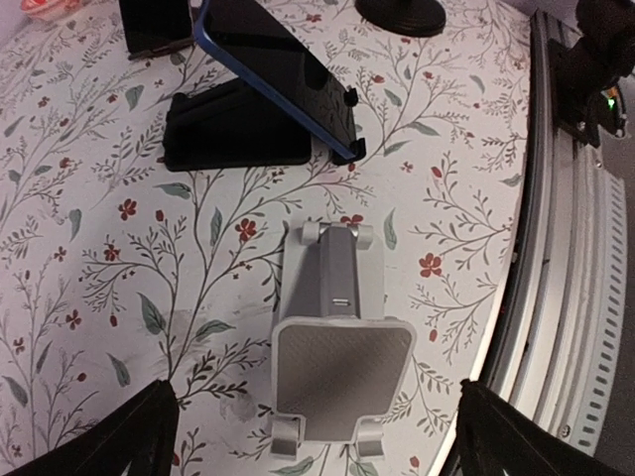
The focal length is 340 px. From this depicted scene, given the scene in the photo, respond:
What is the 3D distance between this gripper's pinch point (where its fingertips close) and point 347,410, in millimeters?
80

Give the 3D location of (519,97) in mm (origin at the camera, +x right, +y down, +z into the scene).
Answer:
(225, -149, 304)

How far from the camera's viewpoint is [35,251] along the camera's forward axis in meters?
0.21

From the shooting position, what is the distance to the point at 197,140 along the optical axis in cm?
24.5

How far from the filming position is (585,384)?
0.647ft

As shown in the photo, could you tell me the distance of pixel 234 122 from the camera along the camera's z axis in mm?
253

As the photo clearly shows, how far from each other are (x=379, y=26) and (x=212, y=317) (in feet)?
1.11

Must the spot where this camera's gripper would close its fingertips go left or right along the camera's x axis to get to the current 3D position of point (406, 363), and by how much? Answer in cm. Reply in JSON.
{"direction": "right", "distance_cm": 4.3}

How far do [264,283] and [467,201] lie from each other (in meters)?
0.17

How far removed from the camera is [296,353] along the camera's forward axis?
0.471 feet

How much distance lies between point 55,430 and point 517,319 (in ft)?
1.16

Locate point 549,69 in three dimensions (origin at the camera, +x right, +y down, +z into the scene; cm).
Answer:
(30.1, -21.0, 32.7)

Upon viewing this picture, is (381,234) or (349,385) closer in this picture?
(349,385)

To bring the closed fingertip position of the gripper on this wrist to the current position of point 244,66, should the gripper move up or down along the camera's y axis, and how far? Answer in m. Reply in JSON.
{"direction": "up", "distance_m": 0.135}

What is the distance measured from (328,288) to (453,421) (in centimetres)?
13.1

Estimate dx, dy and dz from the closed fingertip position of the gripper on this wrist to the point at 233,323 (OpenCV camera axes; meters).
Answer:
(-0.052, 0.006, 0.113)

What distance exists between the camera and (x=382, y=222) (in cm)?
23.8

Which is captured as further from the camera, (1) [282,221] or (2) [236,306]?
(1) [282,221]

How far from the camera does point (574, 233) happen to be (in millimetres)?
246

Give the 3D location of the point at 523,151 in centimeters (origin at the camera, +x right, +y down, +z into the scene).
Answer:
(20.0, -7.9, 27.6)

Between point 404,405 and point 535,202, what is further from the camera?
point 535,202

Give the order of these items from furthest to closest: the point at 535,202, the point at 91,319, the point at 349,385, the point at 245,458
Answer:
the point at 535,202 > the point at 91,319 > the point at 245,458 > the point at 349,385

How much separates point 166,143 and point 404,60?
0.24 m

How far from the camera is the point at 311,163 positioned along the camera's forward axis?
0.25 metres

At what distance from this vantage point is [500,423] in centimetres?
6.6

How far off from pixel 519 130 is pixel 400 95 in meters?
0.13

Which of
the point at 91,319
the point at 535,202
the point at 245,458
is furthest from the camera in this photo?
the point at 535,202
